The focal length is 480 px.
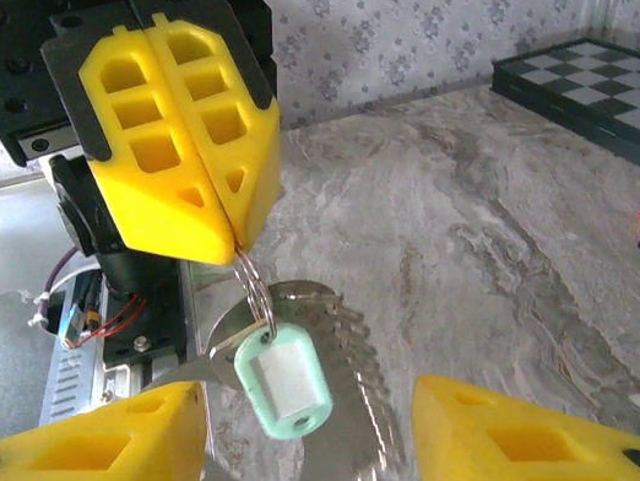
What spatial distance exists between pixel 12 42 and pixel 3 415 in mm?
359

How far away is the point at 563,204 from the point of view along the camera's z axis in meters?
0.506

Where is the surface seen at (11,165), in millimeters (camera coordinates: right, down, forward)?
(-452, -110, 676)

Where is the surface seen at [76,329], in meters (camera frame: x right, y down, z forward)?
(-0.221, 0.081, 0.428)

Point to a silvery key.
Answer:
(345,415)

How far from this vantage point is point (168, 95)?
0.119 m

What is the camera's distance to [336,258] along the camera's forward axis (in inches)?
18.88

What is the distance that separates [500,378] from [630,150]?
35.1 cm

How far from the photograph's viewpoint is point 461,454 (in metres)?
0.069

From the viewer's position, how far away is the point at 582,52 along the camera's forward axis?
2.331 ft

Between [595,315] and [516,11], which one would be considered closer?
[595,315]

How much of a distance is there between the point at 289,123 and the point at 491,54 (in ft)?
1.178

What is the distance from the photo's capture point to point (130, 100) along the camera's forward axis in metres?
0.116

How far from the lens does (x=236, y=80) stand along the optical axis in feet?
0.408

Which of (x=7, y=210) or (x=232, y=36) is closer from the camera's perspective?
(x=232, y=36)

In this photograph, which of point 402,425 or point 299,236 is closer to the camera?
point 402,425

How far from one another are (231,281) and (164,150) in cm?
35.8

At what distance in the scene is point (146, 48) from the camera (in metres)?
0.122
